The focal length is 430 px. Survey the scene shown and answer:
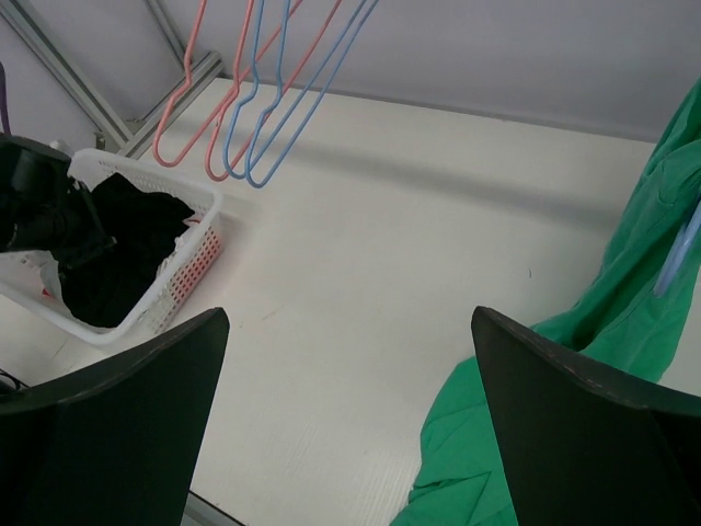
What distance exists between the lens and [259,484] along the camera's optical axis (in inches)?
19.22

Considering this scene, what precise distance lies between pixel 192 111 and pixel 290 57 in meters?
0.242

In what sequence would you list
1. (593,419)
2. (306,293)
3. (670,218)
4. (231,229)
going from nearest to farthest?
(593,419) < (670,218) < (306,293) < (231,229)

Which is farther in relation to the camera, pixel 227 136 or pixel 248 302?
pixel 227 136

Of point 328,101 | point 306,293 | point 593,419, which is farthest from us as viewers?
point 328,101

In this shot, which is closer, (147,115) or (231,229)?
(231,229)

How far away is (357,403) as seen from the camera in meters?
0.518

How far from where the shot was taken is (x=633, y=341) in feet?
0.929

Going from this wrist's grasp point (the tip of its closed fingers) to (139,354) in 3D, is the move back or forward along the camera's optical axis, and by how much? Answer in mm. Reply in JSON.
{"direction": "back", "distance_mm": 50}

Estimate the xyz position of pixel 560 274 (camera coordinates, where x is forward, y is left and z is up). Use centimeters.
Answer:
(56.0, -27.5, -0.8)

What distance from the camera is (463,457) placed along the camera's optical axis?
438 mm

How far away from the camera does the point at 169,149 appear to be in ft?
2.815

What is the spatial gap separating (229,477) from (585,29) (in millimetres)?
755

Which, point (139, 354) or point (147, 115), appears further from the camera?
point (147, 115)

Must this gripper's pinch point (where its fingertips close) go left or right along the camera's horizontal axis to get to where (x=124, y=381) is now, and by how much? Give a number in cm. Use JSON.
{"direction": "left", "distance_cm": 4.4}

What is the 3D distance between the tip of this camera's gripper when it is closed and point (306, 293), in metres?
0.471

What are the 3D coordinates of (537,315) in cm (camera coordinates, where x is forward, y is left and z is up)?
(53.7, -23.4, -5.9)

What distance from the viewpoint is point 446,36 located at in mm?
689

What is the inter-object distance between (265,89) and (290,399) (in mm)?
675

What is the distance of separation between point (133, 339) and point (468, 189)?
531 millimetres

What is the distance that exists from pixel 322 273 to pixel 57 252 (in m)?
0.342

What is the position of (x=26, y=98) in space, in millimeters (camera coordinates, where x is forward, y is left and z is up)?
(707, 543, 285)

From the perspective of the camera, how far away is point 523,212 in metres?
0.624

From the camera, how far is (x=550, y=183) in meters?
0.643

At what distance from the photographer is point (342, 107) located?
2.715 feet

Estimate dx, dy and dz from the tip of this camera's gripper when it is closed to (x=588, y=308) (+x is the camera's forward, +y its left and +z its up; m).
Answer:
(0.189, -0.191, -0.014)

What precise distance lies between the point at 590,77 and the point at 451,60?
0.715 feet
